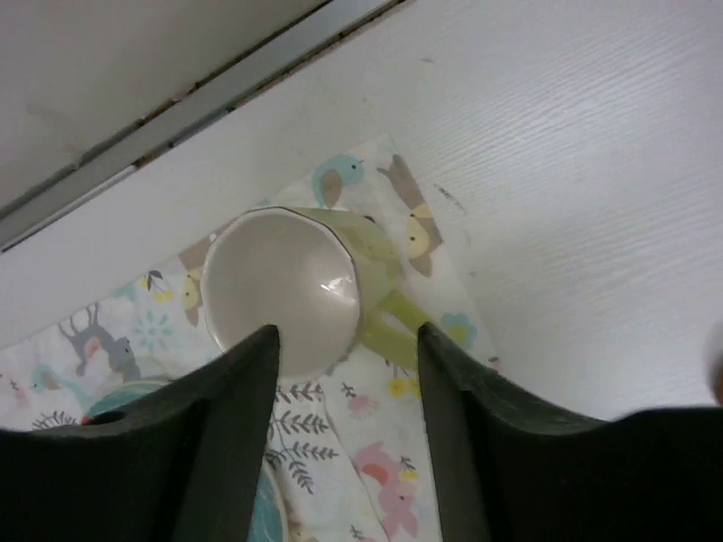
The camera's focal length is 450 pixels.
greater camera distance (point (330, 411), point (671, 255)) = Point (330, 411)
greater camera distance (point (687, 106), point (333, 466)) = Point (333, 466)
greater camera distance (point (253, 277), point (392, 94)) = Point (392, 94)
